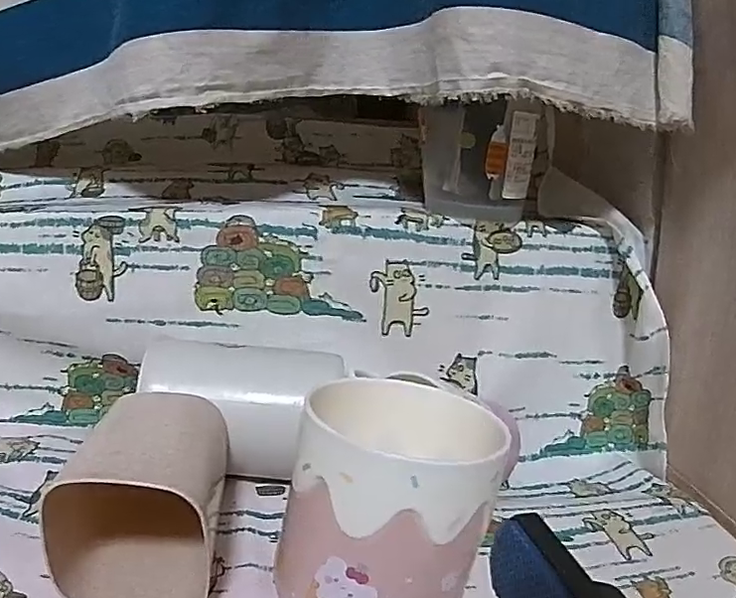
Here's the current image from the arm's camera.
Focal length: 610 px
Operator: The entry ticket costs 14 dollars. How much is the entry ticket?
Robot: The entry ticket costs 14 dollars.
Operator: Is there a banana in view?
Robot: No, there is no banana in view.
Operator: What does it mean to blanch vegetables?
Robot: Boil briefly, then chill quickly
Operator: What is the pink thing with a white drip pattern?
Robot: A cup
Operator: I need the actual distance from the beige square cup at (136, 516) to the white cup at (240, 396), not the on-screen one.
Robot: Estimated: 85 millimeters.
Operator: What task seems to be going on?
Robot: The robot seems to be handling or sorting cups on a cloth-covered surface.
